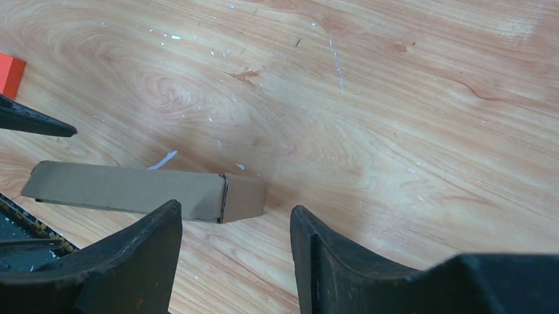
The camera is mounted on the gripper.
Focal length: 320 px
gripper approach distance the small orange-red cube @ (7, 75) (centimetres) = 18.8
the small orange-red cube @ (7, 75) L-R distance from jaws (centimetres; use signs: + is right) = -23.2
